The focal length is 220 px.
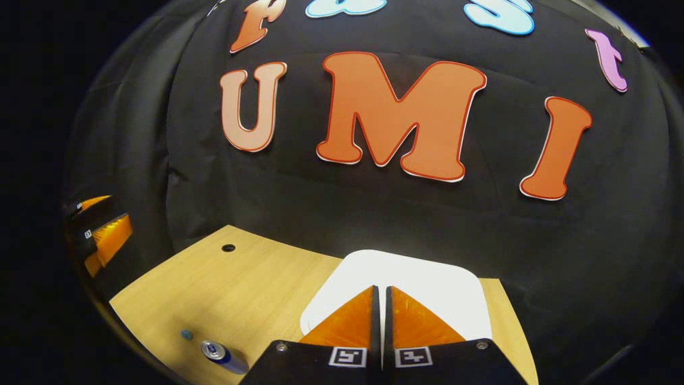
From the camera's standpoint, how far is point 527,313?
1.598 feet

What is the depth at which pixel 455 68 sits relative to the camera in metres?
0.35

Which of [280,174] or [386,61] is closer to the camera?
[386,61]

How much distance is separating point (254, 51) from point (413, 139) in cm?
60.4

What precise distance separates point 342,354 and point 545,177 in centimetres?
59.1

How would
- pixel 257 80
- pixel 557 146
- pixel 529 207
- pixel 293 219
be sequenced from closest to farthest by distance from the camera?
pixel 557 146, pixel 529 207, pixel 257 80, pixel 293 219

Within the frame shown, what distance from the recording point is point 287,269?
0.65 meters

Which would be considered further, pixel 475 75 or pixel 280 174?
pixel 280 174

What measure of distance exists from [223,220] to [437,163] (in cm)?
95.6

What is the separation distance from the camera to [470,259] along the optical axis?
53.7cm

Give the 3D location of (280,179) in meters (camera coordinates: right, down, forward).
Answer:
(-0.196, -0.044, 0.666)

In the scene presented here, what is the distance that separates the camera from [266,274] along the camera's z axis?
2.012 feet

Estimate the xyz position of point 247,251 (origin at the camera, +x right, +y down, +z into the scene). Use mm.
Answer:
(-358, 241, 721)

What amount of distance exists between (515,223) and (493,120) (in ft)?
1.04

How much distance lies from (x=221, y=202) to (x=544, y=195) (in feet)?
3.86

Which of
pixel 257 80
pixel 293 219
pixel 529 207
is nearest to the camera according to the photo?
pixel 529 207

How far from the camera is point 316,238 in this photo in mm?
722

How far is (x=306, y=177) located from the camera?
623 millimetres

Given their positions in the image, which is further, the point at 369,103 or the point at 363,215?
the point at 363,215

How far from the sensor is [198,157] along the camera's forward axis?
781 mm

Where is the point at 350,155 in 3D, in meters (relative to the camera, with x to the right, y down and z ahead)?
(0.019, -0.105, 0.538)

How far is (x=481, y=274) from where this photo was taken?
54.3 cm

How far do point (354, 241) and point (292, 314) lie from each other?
1.053 ft
